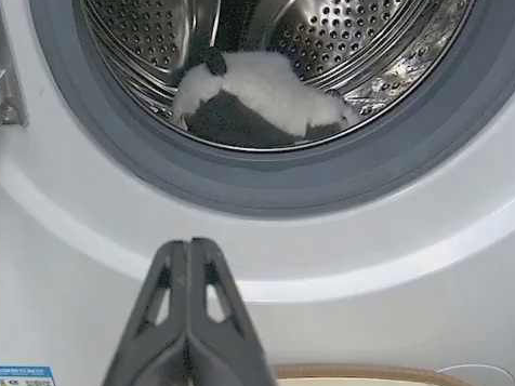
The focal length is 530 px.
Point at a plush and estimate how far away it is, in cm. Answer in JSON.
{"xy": [263, 98], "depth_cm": 52.0}
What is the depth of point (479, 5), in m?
0.37
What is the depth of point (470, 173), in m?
0.40
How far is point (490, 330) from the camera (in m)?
0.48
